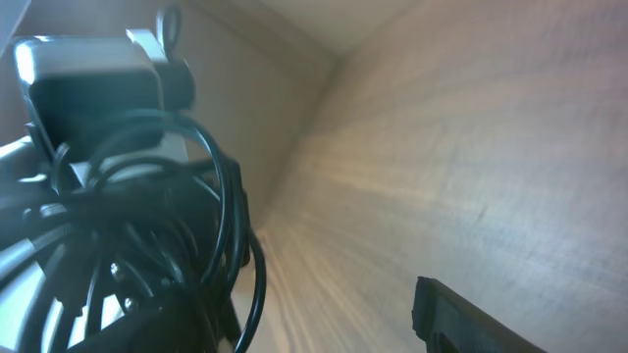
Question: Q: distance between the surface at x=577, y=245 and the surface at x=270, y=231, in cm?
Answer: approx. 63.6 centimeters

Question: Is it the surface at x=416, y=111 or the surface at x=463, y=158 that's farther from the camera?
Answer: the surface at x=416, y=111

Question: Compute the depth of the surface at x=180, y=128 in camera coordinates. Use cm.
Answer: approx. 14.4 centimeters

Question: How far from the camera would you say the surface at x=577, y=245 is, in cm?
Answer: approx. 19.8 centimeters

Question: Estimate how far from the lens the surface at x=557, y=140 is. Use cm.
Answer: approx. 24.0 centimeters

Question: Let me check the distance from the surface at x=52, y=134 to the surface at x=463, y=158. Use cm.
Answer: approx. 32.2 centimeters

